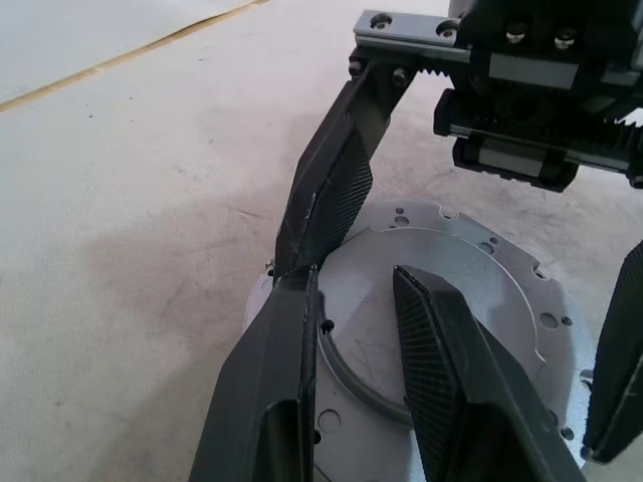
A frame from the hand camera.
Prompt: Quick one: depth of the point at [414, 63]?
Response: 11.2 cm

Prompt: distance camera the point at [157, 30]
Response: 26.0 cm

Prompt: In terms of depth, which comes first from the camera: the point at [344, 164] or the point at [578, 16]?
Response: the point at [578, 16]

Prompt: How far is the point at [472, 167] from where the picture was taken?
Response: 12.8 cm

